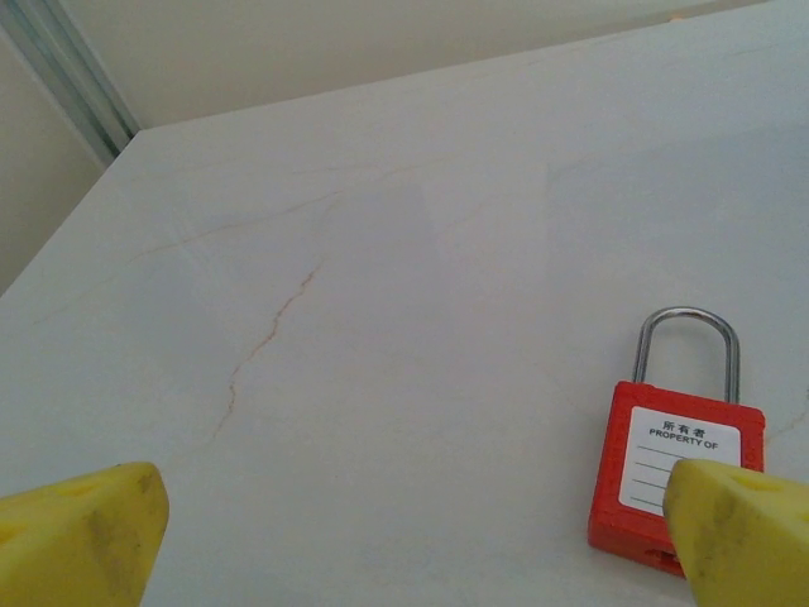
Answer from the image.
### When handing tools across in bottom-to-top image order, which of the silver shackle at (670, 312) or the white label at (664, 439) passes over first?
the white label

### Viewed in portrait after an anticlockwise quarter-turn, does the white label at (664, 439) lie toward the bottom or top?
top

### Pushing the silver shackle at (670, 312) from its left side in the image, would it travel toward the middle or the edge of the photo?
the edge

### If the left and right halves of the photo were swapped, would the silver shackle at (670, 312) end up in the right half?
no

### A person stands in front of the camera, facing it. Which of their hands, left or right, is farther from the white label at (664, 439)?
right

